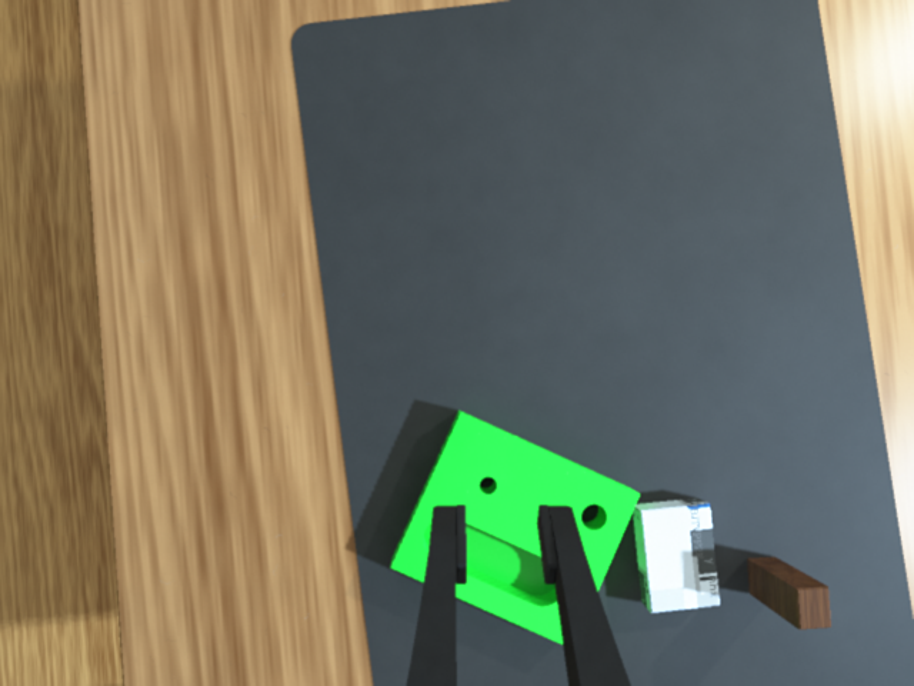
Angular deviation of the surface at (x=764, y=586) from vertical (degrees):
0°
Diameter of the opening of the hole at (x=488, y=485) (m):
0.010 m
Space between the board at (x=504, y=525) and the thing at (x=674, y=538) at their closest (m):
0.005 m
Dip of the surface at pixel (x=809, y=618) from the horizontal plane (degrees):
0°
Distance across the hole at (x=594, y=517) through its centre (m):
0.015 m
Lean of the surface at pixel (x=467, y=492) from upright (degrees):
90°
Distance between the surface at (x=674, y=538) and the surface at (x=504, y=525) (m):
0.097 m
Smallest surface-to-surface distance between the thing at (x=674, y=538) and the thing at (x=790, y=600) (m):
0.025 m
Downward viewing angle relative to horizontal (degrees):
87°
